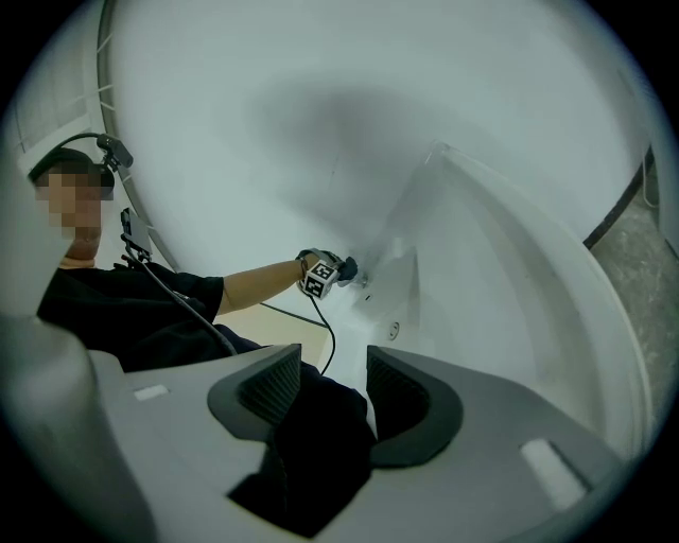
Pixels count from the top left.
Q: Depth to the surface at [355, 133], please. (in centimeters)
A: 32.6
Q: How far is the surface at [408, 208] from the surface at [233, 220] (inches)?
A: 29.3
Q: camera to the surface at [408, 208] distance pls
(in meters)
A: 0.420
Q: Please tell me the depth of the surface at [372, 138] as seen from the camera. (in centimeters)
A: 32.6
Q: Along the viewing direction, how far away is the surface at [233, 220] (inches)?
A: 26.5
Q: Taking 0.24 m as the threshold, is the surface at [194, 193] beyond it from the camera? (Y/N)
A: Y
